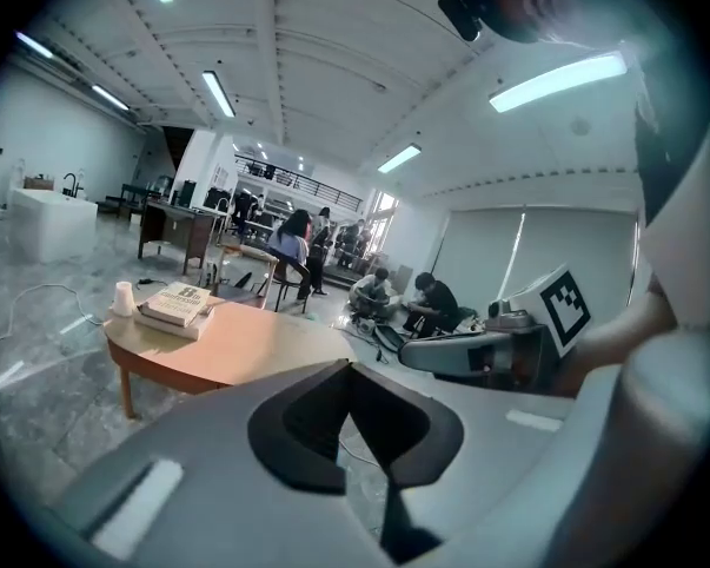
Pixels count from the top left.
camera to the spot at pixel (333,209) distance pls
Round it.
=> The camera depth at the spot at pixel (333,209) is 16 ft.
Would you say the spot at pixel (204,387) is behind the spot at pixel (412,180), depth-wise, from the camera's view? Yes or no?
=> no
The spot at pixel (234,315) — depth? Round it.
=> The range from the camera to the spot at pixel (234,315) is 2 ft.
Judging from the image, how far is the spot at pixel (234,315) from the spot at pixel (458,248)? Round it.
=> The spot at pixel (458,248) lies at a distance from the spot at pixel (234,315) of about 13 ft.
